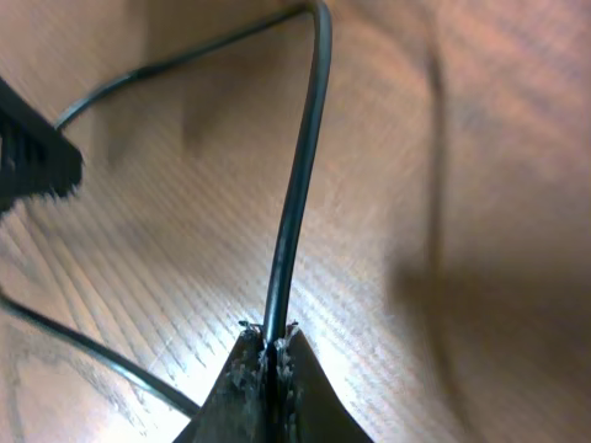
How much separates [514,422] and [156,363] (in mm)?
139

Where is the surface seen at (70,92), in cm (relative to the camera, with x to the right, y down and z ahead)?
(-12.6, -7.2, 21.2)

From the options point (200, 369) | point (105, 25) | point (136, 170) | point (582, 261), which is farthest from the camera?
point (105, 25)

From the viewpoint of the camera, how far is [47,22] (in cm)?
22.6

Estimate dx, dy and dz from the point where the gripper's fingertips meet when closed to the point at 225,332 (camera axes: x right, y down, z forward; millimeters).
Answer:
(-22, 13, 73)

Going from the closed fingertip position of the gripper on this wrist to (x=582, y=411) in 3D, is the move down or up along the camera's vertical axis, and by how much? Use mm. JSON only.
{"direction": "down", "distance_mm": 26}

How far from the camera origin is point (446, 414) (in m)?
0.143

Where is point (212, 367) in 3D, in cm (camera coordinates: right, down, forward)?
(-3.5, 6.2, 16.7)

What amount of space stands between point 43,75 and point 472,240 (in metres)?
0.241

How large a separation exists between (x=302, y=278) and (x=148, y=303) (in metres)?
0.074

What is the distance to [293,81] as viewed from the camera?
0.584ft

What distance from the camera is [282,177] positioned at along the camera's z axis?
0.172 m

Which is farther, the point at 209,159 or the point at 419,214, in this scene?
the point at 209,159

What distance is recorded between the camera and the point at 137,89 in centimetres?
20.0

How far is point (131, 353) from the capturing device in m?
0.178

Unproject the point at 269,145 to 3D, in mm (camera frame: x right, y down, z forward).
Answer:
(-12, -33, 176)

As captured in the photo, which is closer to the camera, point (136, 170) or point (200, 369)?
point (200, 369)

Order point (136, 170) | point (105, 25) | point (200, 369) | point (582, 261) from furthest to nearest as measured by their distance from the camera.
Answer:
point (105, 25) → point (136, 170) → point (200, 369) → point (582, 261)

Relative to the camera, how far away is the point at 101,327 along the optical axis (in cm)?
18.4

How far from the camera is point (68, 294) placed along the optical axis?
192 millimetres

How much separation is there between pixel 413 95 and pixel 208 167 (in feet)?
0.304

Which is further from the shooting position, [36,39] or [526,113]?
[36,39]

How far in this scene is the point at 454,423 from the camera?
14.2 centimetres

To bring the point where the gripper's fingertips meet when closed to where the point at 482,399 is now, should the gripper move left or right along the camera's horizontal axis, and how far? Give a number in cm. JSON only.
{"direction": "right", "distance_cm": 7.1}

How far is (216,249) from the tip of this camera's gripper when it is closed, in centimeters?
8.8

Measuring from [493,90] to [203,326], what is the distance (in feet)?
0.490

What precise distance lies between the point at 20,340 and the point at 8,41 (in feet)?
0.600
